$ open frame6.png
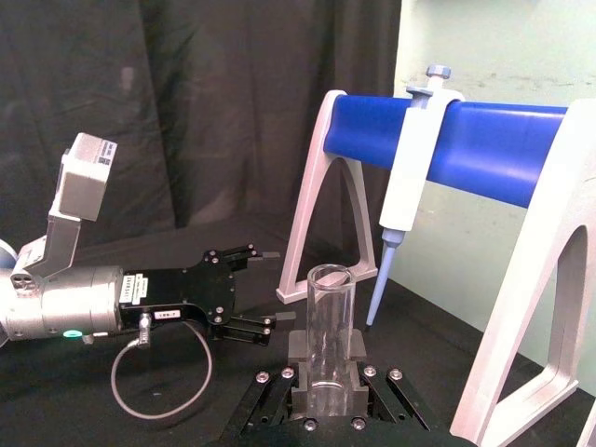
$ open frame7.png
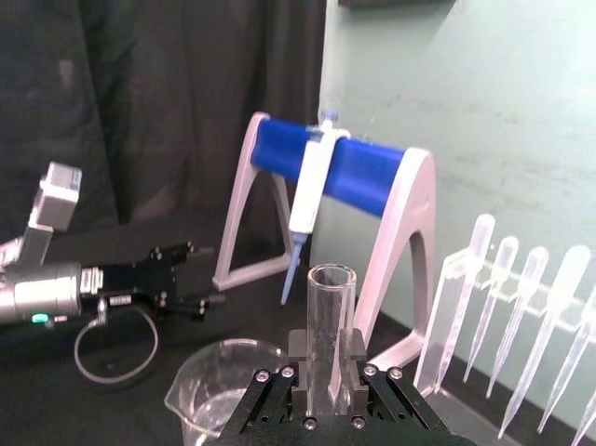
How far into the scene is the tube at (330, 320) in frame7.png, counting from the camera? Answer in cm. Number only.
13.5
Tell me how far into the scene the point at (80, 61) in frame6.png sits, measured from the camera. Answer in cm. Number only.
57.6
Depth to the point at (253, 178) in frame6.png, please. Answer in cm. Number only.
80.3
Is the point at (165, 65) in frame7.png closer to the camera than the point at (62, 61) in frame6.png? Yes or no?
no
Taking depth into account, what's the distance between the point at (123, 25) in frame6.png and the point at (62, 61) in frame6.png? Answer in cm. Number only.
10.9
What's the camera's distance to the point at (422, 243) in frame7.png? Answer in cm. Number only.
38.9
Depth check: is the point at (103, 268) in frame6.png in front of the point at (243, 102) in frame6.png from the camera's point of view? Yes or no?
yes
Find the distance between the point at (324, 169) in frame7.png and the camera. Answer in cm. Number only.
40.5
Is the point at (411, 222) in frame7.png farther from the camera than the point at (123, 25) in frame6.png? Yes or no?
no
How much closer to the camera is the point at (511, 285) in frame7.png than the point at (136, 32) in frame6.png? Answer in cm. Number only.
28.7
